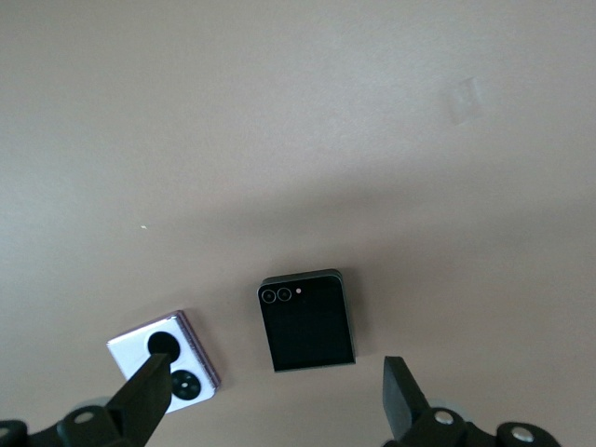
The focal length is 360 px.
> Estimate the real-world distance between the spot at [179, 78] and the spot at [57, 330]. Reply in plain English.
10.4 inches
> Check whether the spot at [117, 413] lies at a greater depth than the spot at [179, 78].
no
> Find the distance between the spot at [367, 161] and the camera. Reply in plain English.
11.2 inches.
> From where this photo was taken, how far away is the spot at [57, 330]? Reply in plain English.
13.5 inches, roughly.
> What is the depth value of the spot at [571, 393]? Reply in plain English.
The camera is 12.1 inches from the spot at [571, 393].
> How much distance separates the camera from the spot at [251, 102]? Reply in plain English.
Approximately 11.1 inches.
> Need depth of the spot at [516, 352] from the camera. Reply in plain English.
It's roughly 12.0 inches from the lens.
